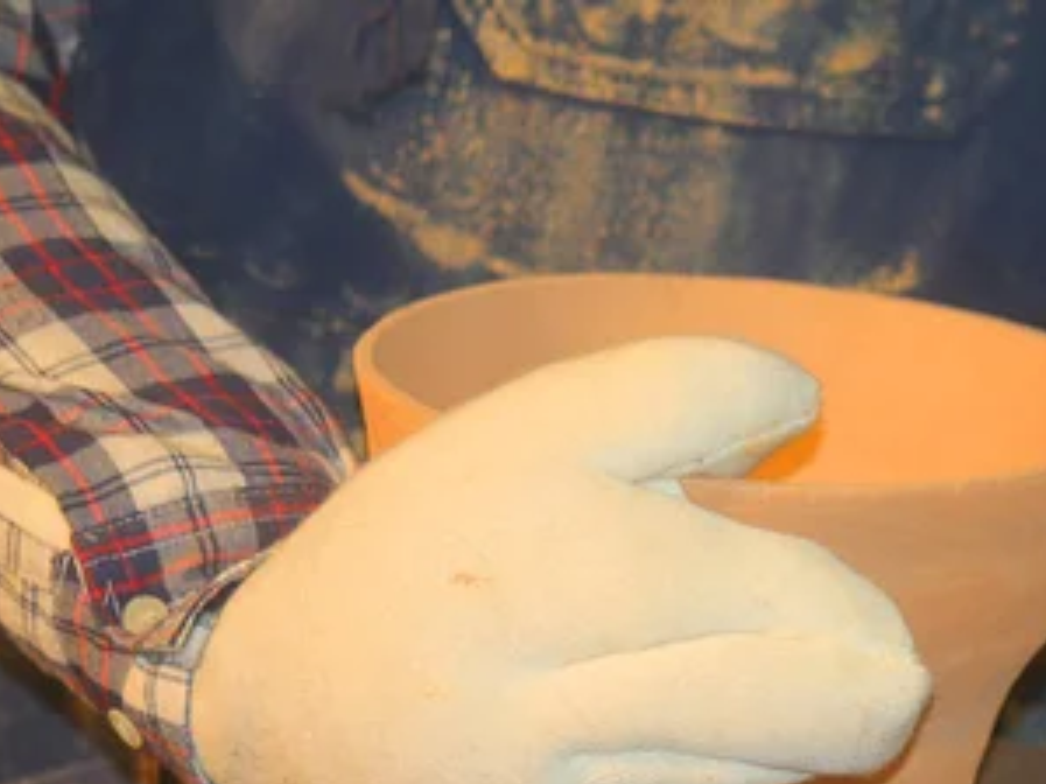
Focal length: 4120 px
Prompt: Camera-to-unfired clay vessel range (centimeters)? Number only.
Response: 102.2

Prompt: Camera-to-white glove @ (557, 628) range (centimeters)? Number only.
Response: 97.3

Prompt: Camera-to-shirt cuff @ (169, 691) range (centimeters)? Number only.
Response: 105.8

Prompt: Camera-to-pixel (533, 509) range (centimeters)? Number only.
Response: 97.5

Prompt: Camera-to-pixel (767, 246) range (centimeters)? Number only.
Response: 130.7

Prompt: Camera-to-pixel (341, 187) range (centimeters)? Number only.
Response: 129.0

